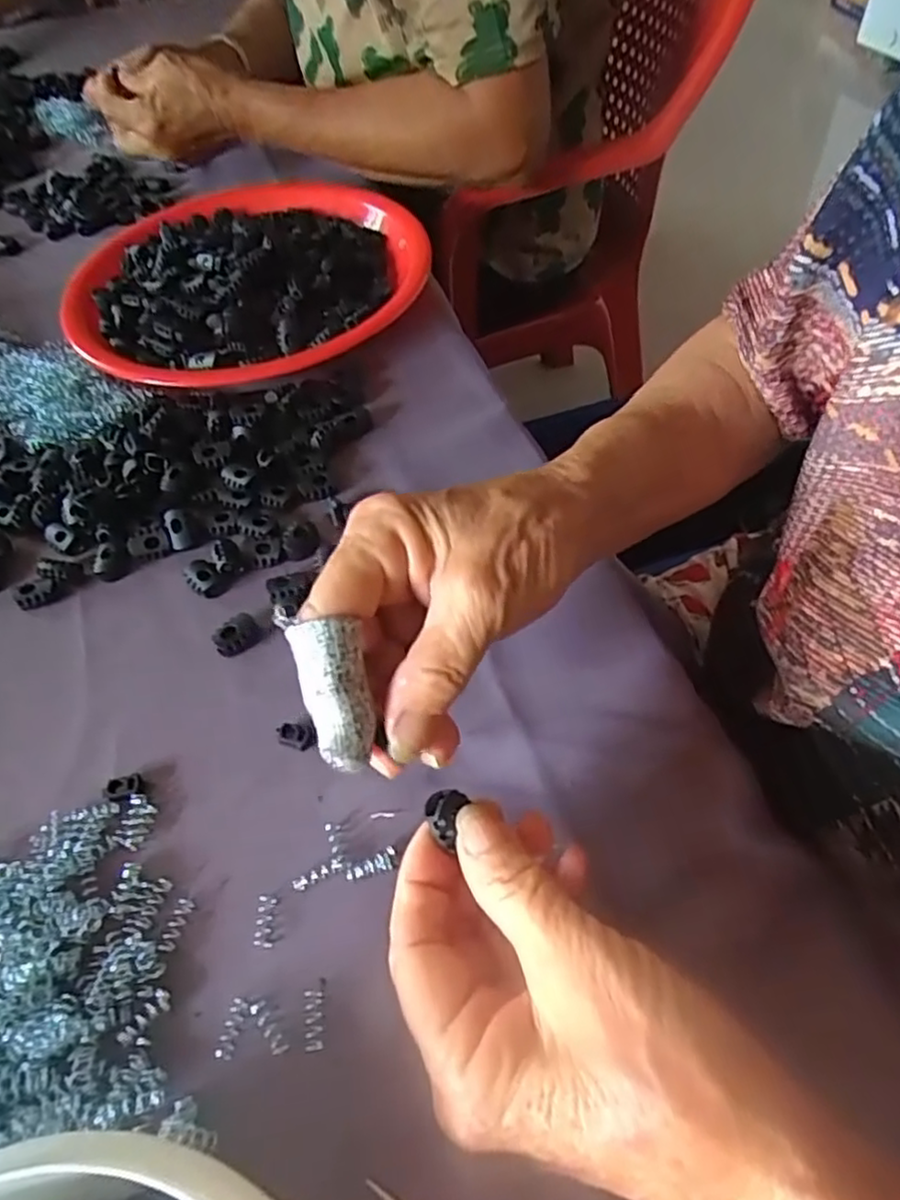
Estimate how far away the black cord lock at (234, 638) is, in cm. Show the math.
Endpoints: (217, 652), (260, 625)
Physical span: about 2.5 cm
Apparent span = sqrt((260 - 217)^2 + (652 - 625)^2) = 51 px
Focal length: about 690 px
Distance = focal length * physical span / apparent span = 690 * 2.5 / 51 = 33.8 cm
